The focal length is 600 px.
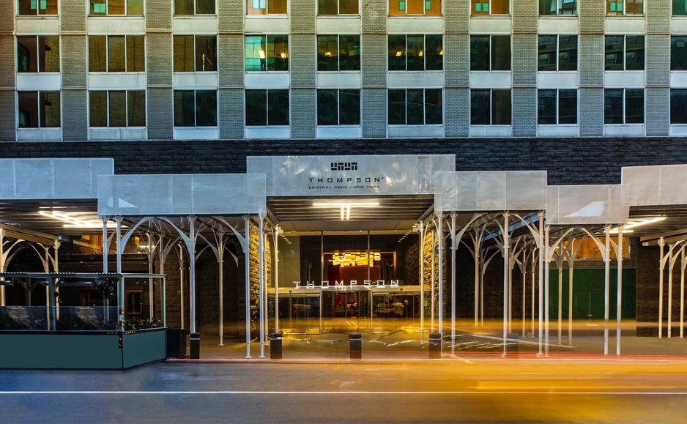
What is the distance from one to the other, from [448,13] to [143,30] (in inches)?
569

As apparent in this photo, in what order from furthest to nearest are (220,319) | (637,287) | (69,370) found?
(637,287), (220,319), (69,370)

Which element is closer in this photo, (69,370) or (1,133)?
(69,370)

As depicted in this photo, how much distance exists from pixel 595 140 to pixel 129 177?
67.9ft

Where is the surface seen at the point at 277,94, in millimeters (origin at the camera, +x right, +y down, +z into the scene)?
(-3094, -5531, 28359)

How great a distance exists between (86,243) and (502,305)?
2381cm

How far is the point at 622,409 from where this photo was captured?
1249 cm

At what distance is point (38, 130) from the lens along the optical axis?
28.1 meters

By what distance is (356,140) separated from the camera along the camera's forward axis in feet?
92.3

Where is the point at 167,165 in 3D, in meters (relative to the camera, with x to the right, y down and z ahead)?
(-8.19, -2.18, 27.94)

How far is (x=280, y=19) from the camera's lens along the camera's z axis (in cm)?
2844

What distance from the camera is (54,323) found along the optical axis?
58.5 ft

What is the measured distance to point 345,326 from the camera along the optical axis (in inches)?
1230

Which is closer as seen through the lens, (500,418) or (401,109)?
(500,418)

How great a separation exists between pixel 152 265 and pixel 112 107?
7.86 m

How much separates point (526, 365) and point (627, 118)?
50.1ft

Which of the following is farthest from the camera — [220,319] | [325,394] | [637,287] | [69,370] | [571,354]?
[637,287]

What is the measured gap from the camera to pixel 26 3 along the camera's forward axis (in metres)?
28.3

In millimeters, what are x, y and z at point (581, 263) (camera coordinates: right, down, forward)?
(13930, 3005, 35219)

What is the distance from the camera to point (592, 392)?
14273 mm

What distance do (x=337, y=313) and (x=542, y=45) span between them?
16692 mm

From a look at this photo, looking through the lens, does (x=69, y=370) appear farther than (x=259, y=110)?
No

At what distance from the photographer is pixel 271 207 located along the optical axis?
958 inches
